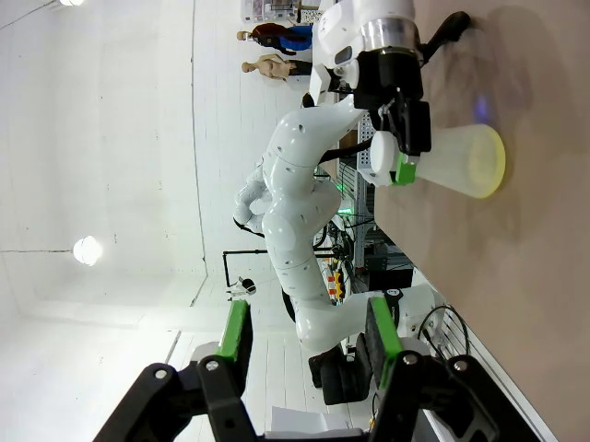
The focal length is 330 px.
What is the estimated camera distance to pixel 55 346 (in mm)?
2727

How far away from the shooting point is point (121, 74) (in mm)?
3450

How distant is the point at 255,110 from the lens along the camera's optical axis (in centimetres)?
392.3

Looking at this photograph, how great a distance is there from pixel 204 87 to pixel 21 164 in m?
2.624

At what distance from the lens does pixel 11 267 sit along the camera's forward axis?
126.12 inches

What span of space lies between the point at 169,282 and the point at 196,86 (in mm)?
2521

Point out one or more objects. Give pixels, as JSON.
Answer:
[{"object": "flask", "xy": [461, 161]}]

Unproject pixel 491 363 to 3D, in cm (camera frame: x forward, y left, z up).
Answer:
(58.8, -41.4, -29.2)

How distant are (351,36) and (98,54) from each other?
434.7cm

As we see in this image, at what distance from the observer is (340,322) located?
831mm

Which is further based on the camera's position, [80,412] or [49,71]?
[49,71]

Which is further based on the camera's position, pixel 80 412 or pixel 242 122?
pixel 242 122

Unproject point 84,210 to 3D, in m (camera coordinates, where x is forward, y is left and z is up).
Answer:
(3.854, 2.886, 0.221)

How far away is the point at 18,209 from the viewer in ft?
10.617

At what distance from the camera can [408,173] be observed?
37.6 centimetres

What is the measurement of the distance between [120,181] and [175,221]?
911 mm

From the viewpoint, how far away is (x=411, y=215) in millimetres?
732

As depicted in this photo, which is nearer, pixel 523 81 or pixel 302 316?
pixel 523 81
